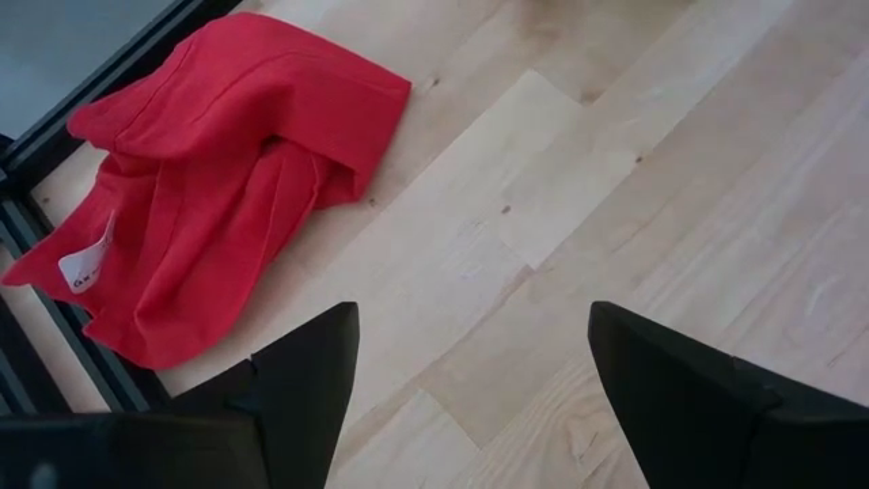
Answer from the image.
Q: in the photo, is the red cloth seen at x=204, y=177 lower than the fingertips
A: No.
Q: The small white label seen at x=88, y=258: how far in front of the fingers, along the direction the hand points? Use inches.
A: Something like 5.7 inches.
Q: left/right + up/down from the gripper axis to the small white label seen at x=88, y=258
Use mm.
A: It's 219 millimetres to the left and 39 millimetres down in the gripper's frame.
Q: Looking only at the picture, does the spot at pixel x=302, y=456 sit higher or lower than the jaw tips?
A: The spot at pixel x=302, y=456 is lower in the picture.
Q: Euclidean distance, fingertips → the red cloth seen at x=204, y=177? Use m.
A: 0.226 metres, roughly.
